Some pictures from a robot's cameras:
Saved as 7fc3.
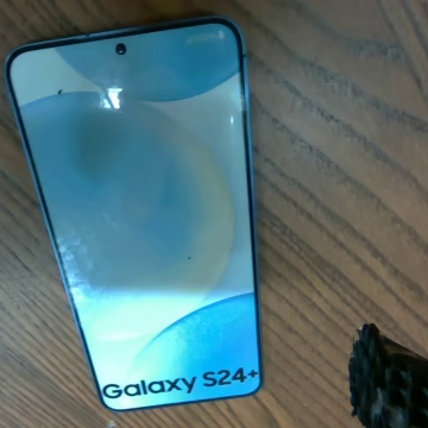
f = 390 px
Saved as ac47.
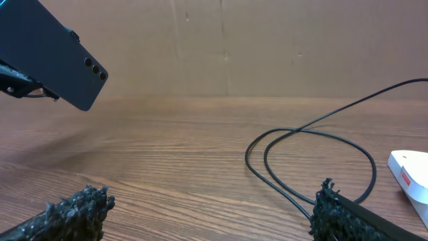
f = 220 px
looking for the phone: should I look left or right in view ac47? left
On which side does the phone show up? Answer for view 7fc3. left
